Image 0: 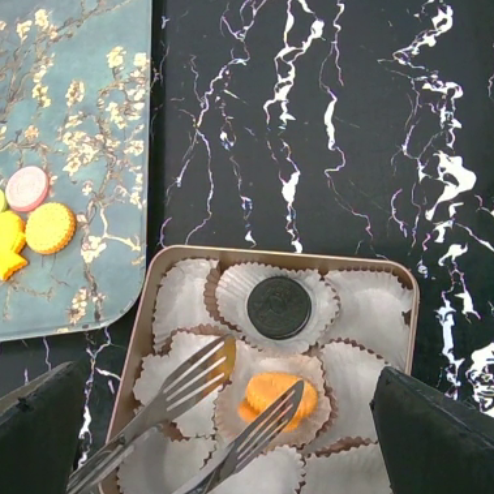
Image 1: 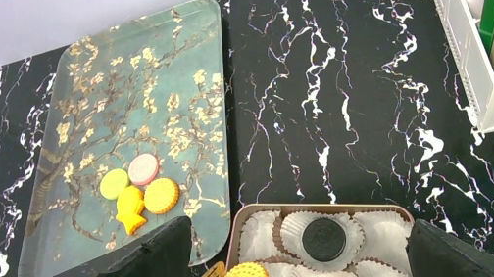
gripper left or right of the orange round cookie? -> right
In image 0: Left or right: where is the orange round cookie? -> left
